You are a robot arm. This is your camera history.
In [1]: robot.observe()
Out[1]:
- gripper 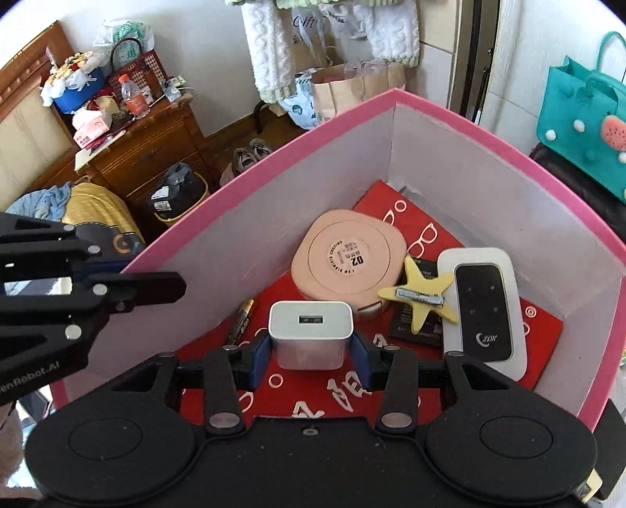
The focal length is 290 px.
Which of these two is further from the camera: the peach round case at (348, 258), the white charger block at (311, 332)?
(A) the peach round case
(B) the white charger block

A

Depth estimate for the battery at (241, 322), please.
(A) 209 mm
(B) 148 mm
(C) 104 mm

A

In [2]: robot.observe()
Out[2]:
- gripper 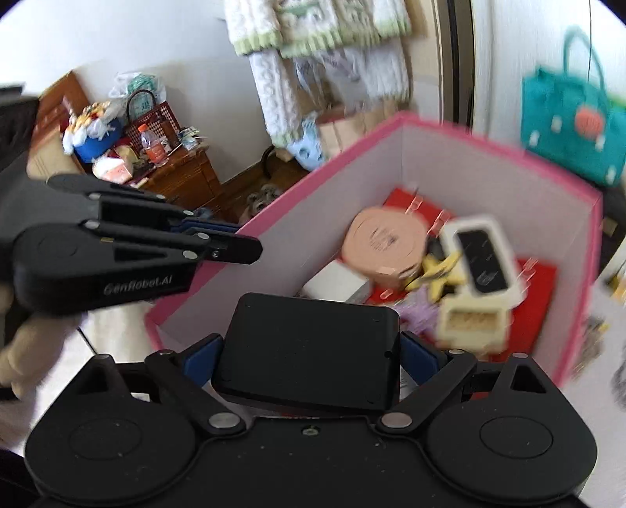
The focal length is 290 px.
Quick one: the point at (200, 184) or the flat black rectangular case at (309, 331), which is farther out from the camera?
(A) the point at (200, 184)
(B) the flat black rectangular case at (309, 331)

A

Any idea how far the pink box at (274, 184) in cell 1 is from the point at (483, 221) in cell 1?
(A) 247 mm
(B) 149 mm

B

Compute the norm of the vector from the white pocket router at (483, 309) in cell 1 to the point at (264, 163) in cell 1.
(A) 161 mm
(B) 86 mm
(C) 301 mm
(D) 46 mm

A

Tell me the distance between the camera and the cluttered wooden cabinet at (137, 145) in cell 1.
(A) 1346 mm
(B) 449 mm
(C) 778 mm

C

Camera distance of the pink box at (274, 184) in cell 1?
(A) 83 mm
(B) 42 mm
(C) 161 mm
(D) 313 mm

C

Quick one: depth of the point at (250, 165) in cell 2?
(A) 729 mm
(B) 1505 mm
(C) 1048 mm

B

